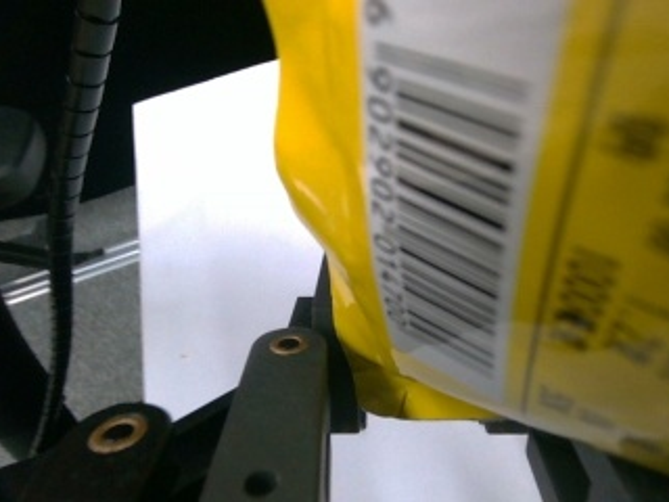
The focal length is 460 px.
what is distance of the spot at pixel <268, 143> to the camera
Roughly 31.7 cm.

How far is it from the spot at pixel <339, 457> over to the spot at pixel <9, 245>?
Somewhere around 136.8 cm.

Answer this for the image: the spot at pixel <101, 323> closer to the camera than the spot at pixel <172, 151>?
No

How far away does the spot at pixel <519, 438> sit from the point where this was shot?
The spot at pixel <519, 438> sits about 16.4 cm away.

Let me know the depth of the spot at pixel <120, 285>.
119.9 cm.

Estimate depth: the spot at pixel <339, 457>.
Roughly 17.4 cm.

